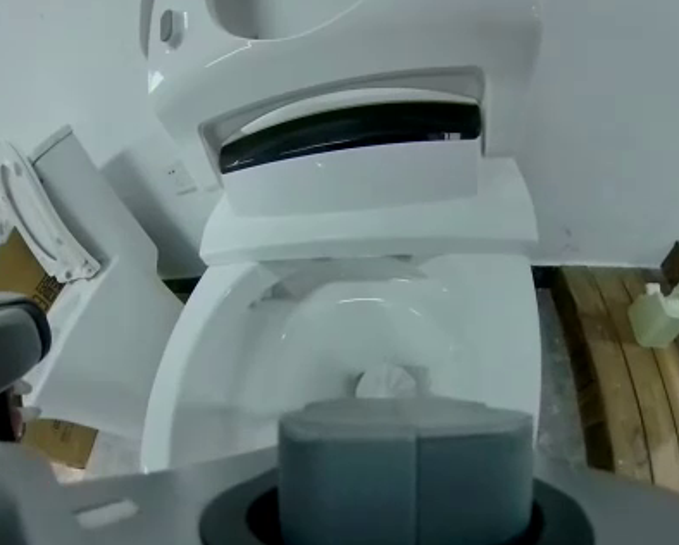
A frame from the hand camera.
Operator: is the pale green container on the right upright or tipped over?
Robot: It's standing upright.
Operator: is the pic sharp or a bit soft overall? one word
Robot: Soft
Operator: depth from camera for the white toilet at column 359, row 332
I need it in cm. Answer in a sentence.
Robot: The white toilet at column 359, row 332 lies at roughly 39.7 centimeters from the camera.
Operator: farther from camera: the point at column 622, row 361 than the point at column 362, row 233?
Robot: Yes.
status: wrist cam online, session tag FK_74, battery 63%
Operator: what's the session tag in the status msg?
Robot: The session tag is FK_74.
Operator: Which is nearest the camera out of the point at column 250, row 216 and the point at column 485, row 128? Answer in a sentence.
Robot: Comparing the point at column 250, row 216 and the point at column 485, row 128, the smaller distance from the camera belongs to the point at column 485, row 128.
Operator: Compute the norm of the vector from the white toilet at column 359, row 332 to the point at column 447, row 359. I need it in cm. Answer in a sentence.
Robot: The real-world distance between the white toilet at column 359, row 332 and the point at column 447, row 359 is approximately 14.4 centimeters.
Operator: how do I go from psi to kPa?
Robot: Multiply the psi value by about 6.895 to get kPa.
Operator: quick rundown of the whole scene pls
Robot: A white toilet fills the middle of the view, with a grey gripper part in front of it at the bottom. Another white bathroom fixture and some cardboard are on the left. Wooden planks with a pale green plastic container are on the right, and the walls are white.
